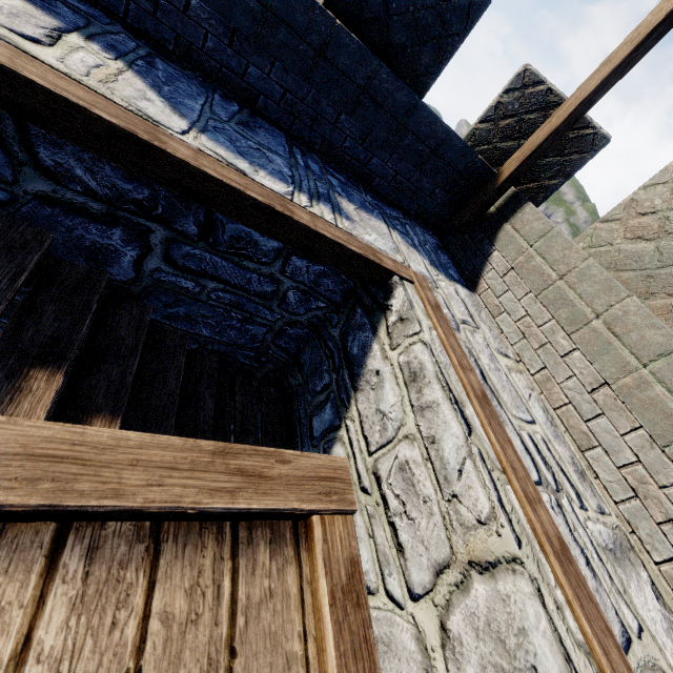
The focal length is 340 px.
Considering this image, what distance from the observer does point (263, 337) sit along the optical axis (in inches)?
141

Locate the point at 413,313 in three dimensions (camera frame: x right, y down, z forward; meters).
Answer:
(0.58, -0.17, 2.53)

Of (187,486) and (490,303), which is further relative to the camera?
(490,303)

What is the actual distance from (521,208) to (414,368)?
264 centimetres

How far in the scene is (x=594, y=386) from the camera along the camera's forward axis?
2732 millimetres

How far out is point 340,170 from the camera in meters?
3.87

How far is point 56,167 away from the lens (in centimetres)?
212

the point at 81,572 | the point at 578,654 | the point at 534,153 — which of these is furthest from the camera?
the point at 534,153

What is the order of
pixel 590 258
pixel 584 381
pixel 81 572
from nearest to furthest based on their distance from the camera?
pixel 81 572 → pixel 584 381 → pixel 590 258

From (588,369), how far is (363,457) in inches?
79.4

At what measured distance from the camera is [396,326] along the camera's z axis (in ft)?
8.66

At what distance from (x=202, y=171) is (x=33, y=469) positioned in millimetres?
1791

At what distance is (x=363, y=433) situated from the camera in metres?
2.61

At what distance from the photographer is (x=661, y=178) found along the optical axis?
2.99 metres

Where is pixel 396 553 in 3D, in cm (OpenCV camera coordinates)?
(37, 132, 205)

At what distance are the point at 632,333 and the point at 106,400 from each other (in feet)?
12.4

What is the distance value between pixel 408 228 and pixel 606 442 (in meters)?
2.84

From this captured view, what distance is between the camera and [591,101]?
10.6 ft

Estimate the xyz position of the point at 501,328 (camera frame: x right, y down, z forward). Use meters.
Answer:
(1.74, -0.08, 3.55)

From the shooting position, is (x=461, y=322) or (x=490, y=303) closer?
(x=461, y=322)

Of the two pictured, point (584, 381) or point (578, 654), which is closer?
point (578, 654)

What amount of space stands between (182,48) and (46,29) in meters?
1.19

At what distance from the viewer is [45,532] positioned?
2.27 feet
